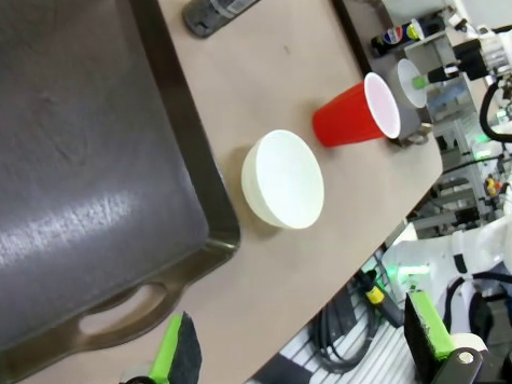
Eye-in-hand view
**Question:** What would you say the width of the red cup seen at (361, 114) is in centimeters? No need to be exact. Format: JSON
**Answer:** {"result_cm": 8}

**Question:** Can you tell me whether the tray seen at (83, 195) or the red cup seen at (361, 114) is closer to the camera? Format: JSON
**Answer:** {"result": "tray"}

**Question:** From this vantage point, how far off is the bowl seen at (281, 181) in centimeters? No need to be exact. Format: JSON
**Answer:** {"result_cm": 43}

**Question:** What is the real-world size of the red cup seen at (361, 114) at its longest in centimeters? No need to be exact. Format: JSON
**Answer:** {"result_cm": 13}

